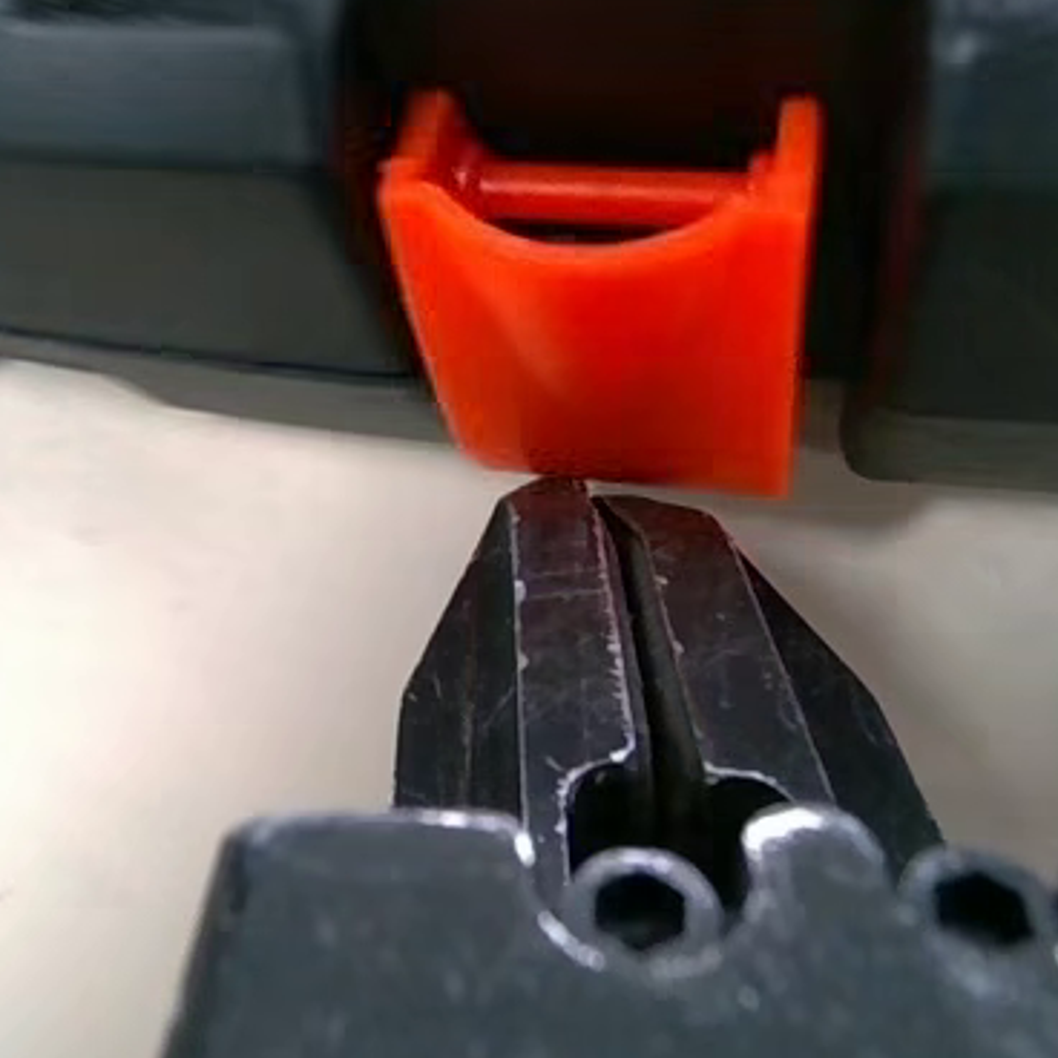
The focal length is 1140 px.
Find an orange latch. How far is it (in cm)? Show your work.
Position in the image: (593, 320)
Edge pixels: (391, 263), (806, 297)
Apparent size = sqrt((806 - 391)^2 + (297 - 263)^2) = 416 px
True size: about 2.7 cm
Depth = focal length * true size / apparent size = 1140 * 2.7 / 416 = 7.4 cm
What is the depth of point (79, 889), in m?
0.109
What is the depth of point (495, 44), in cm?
6.8
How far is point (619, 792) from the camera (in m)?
0.063
